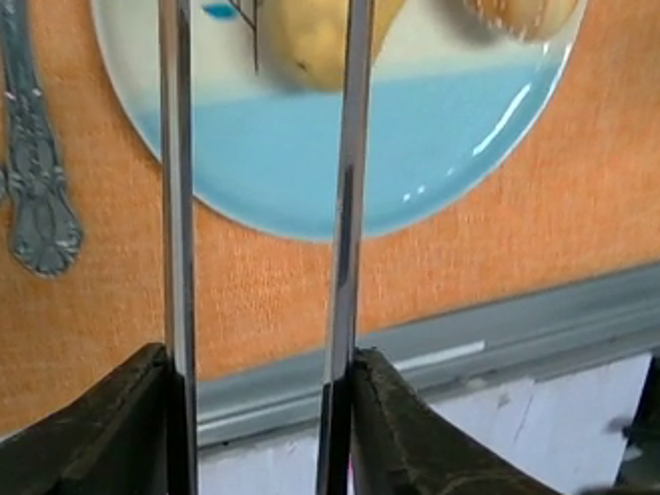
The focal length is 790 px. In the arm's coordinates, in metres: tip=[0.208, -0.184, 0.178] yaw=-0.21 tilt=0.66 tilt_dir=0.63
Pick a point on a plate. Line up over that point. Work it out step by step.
Plate: at (458, 93)
Where the gripper would land: (73, 163)
Error right in the image ≈ 0.159 m
Error up in the image ≈ 0.012 m
Image right, in the arm's axes = (cos(yaw), sin(yaw)) = (cos(-0.21), sin(-0.21)) = (0.978, -0.208)
Image up, in the arm's axes = (-sin(yaw), cos(yaw)) = (0.208, 0.978)
Move = error right × image right + error up × image up = 0.159 × (0.978, -0.208) + 0.012 × (0.208, 0.978) = (0.158, -0.021) m
Target = tip + move = (0.208, -0.184) + (0.158, -0.021) = (0.366, -0.205) m
Length of the move = √(0.158² + (-0.021)²) = 0.159 m
Already lined up (within 0.02 m)? 0.159 ≥ 0.02, so no
